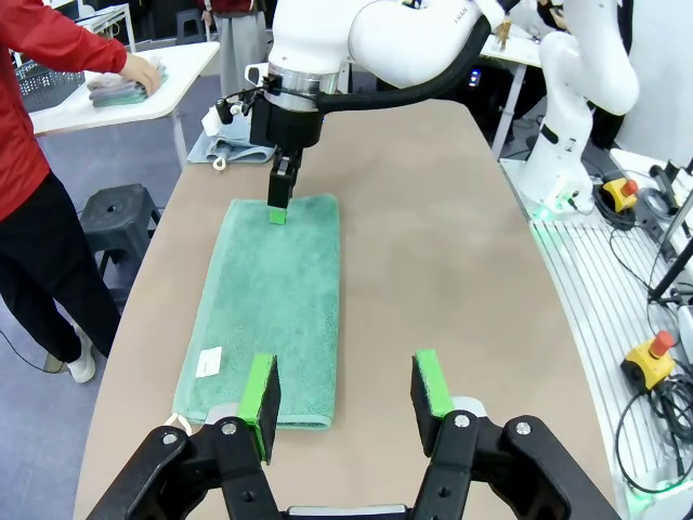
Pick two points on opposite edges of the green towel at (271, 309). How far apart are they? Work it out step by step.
Physical size ≈ 17.5 cm
Edges: (199, 305), (337, 313)
Apparent size = √((337 − 199)² + (313 − 305)²) = 138 px
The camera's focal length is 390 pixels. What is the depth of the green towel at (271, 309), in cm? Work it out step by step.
Distance from the camera = focal length × physical size ÷ apparent size = 390 × 17.5 ÷ 138 = 49.5 cm
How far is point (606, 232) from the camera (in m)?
0.833
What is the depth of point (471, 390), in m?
0.416
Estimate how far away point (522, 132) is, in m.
2.649
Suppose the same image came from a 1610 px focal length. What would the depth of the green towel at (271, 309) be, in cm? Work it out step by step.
Distance from the camera = focal length × physical size ÷ apparent size = 1610 × 17.5 ÷ 138 = 204.2 cm
